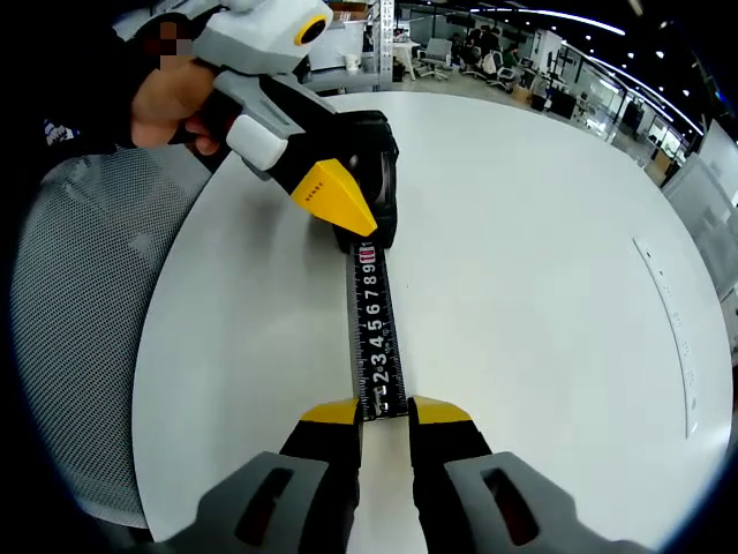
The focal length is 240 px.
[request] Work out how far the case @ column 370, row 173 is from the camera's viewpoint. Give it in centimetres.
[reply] 13.6 centimetres
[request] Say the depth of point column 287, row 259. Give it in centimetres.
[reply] 17.7 centimetres
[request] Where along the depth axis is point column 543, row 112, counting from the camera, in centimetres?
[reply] 237.1 centimetres
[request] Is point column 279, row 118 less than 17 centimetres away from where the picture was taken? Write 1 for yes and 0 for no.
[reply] 1
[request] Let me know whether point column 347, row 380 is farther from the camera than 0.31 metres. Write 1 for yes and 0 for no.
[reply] 0
